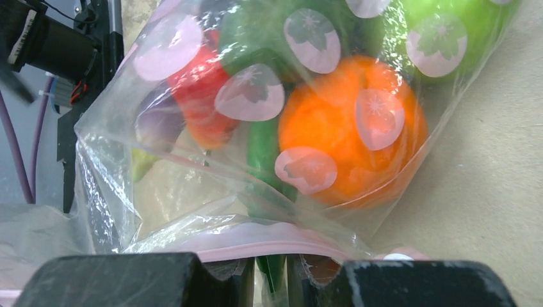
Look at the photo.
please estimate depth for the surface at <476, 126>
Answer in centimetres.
About 16.4 centimetres.
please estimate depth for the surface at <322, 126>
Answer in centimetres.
About 12.3 centimetres.
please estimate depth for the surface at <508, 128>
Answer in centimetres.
About 15.6 centimetres.
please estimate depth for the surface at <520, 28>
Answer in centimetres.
About 16.2 centimetres.
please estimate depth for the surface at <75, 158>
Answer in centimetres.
About 35.6 centimetres.
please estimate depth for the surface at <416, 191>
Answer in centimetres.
About 17.3 centimetres.
